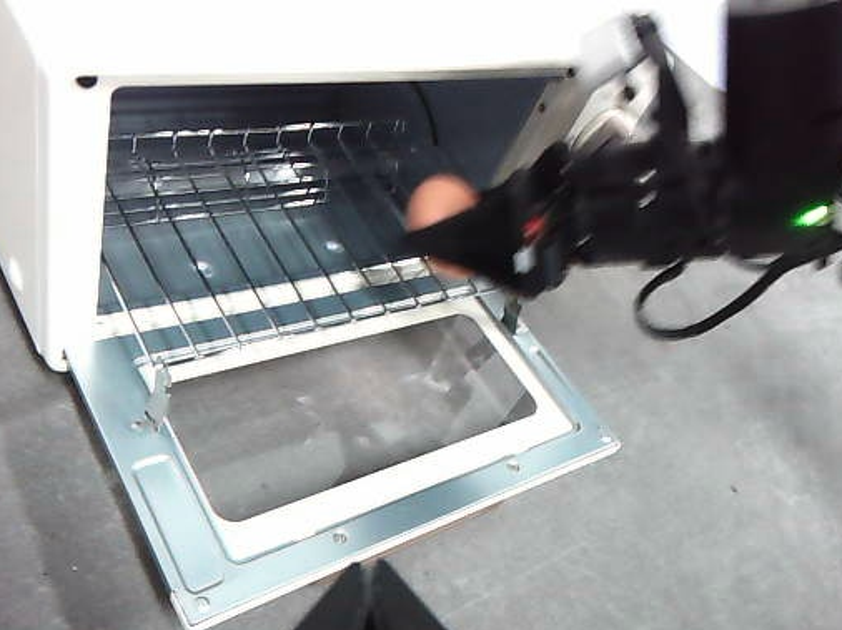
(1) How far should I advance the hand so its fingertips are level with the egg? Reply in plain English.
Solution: The axial distance from the jaws to the egg is 13.1in.
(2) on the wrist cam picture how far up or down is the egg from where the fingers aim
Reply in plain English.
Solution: In the gripper frame, the egg's up/down displacement from the approach line is 1.1in up.
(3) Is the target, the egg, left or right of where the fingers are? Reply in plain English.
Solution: In this image, the egg sits on the gripper's right.
